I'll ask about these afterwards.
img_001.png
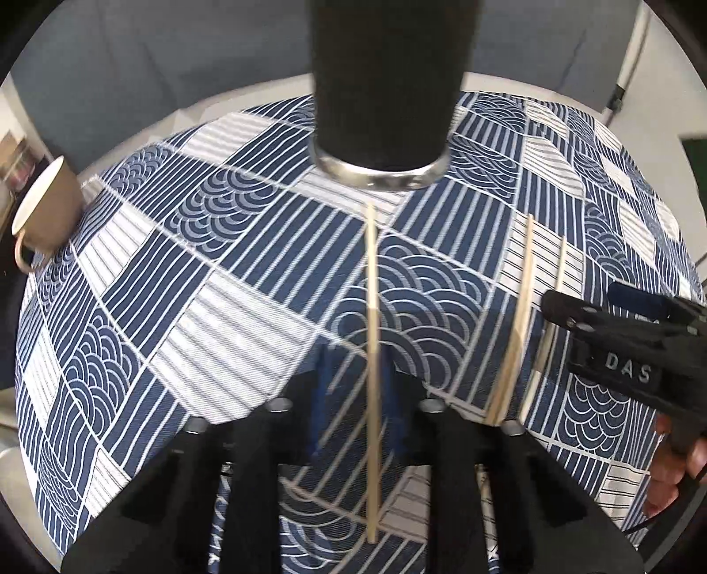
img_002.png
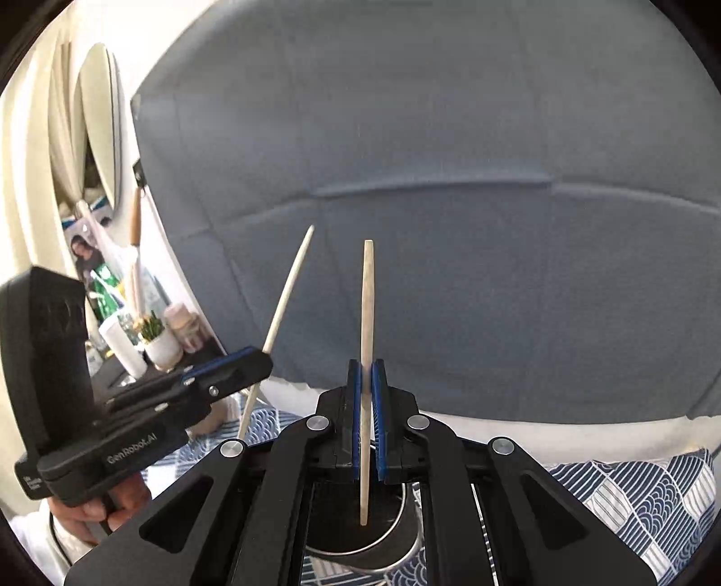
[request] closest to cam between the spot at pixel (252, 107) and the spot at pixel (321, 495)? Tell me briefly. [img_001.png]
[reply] The spot at pixel (321, 495), by the look of it.
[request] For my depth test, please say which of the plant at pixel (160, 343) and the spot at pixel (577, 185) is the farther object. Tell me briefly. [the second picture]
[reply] My answer is the plant at pixel (160, 343).
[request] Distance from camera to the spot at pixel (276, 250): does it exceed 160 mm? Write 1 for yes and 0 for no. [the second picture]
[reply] 1
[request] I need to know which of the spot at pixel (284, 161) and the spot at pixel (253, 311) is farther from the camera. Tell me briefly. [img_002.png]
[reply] The spot at pixel (253, 311).
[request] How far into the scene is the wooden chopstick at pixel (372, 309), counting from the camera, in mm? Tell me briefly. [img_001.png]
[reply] 137 mm.
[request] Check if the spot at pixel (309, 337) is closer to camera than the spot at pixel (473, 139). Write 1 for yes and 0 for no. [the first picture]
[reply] 1
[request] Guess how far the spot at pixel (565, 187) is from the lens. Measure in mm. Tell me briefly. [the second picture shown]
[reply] Roughly 150 mm from the viewpoint.
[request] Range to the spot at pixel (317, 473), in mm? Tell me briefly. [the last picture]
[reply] It's 67 mm away.
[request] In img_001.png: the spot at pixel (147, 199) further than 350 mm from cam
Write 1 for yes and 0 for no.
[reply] 0
